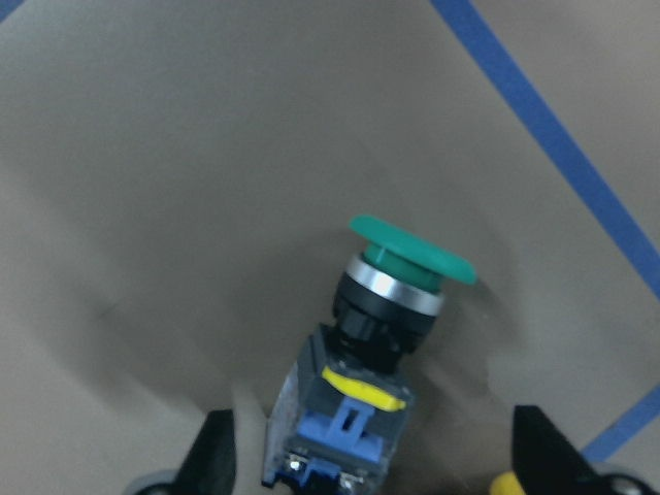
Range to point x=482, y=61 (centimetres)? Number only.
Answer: 15.1
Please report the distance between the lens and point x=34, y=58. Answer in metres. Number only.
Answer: 0.140
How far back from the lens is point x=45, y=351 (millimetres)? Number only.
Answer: 153
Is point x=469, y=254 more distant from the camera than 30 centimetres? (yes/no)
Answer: No.
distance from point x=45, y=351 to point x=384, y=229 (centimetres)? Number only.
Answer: 11.4
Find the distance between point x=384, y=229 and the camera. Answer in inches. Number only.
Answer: 5.7
